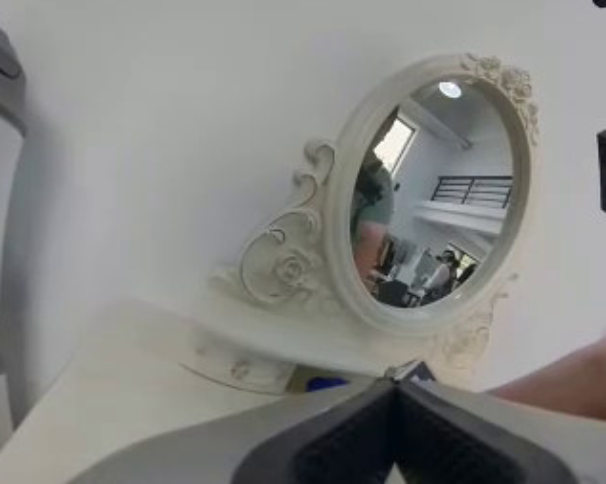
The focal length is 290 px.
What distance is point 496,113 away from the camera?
0.58 metres

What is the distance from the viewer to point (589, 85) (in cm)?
57.4

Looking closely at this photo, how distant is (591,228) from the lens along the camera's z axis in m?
0.68

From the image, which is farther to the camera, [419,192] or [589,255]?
[589,255]

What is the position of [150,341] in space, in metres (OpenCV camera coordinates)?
(-0.249, 0.154, 0.452)

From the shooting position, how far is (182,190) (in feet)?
1.73

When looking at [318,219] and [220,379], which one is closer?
[220,379]

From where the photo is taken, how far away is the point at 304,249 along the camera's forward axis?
537 millimetres

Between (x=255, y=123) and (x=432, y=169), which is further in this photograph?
(x=432, y=169)

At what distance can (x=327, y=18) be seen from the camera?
19.03 inches

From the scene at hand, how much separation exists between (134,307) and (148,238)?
0.14 metres

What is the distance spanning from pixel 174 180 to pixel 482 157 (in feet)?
2.25

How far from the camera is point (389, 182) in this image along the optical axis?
1.895 feet

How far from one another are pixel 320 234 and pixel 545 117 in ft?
2.32

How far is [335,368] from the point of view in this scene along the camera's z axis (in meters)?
0.46

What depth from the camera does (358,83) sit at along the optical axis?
0.52m

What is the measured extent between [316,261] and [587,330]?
1.24 m

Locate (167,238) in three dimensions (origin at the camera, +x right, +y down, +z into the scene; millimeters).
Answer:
(-250, -6, 538)

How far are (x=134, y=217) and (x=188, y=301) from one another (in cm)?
18.1

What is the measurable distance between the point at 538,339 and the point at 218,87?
1127 mm

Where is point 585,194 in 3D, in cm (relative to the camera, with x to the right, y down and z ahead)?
(92.1, -16.6, 64.7)

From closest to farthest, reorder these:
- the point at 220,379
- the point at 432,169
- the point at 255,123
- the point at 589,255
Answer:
the point at 220,379, the point at 255,123, the point at 432,169, the point at 589,255

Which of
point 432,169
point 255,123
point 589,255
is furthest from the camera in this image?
point 589,255
